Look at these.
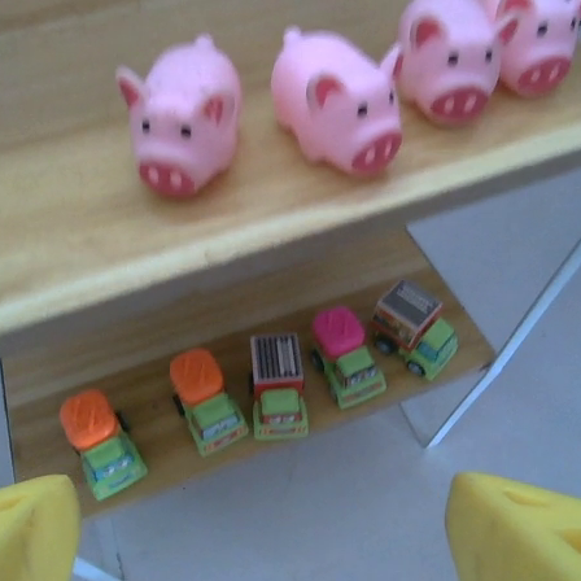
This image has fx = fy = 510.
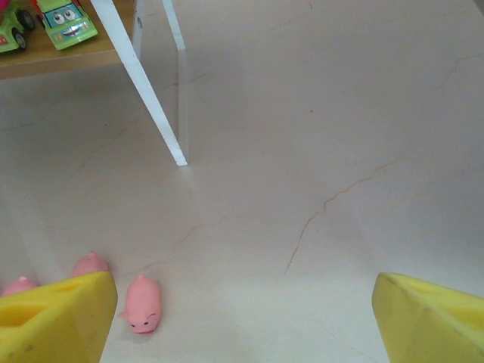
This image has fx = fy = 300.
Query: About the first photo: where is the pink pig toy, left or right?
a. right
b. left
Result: b. left
